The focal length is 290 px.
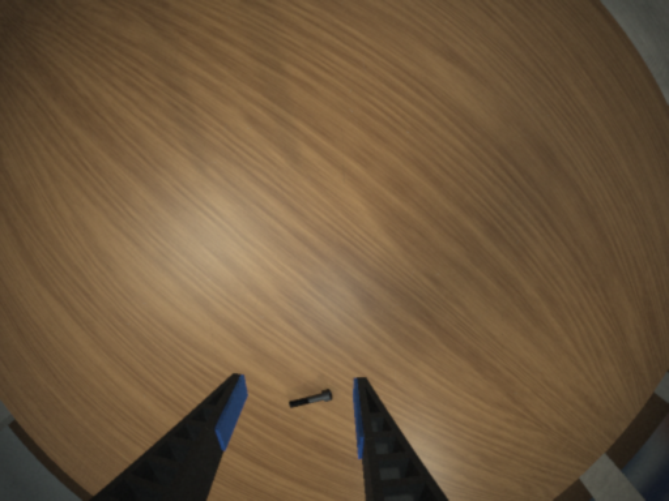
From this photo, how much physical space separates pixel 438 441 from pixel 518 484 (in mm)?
206

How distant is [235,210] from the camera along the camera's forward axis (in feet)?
0.57

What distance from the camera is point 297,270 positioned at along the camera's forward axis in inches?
7.09

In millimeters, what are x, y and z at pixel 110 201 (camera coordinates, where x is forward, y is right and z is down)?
(172, -172, -38)

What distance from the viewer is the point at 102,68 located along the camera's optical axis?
150 mm

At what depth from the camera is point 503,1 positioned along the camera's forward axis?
5.49 inches

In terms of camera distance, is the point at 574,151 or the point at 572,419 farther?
the point at 572,419

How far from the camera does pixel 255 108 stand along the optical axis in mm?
161

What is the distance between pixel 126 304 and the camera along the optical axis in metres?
0.19

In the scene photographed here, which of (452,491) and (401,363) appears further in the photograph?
(452,491)

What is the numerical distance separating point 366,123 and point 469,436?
0.28 meters

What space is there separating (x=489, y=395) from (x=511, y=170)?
7.26 inches

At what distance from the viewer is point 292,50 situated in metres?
0.15

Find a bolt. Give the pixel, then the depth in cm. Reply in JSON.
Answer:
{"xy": [311, 398], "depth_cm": 19.1}

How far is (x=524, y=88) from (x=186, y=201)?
0.26m

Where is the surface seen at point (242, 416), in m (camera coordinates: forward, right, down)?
(0.204, -0.077, 0.140)

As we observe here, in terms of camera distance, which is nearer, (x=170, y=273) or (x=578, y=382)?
(x=170, y=273)

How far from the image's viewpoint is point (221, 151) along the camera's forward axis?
16.6 cm
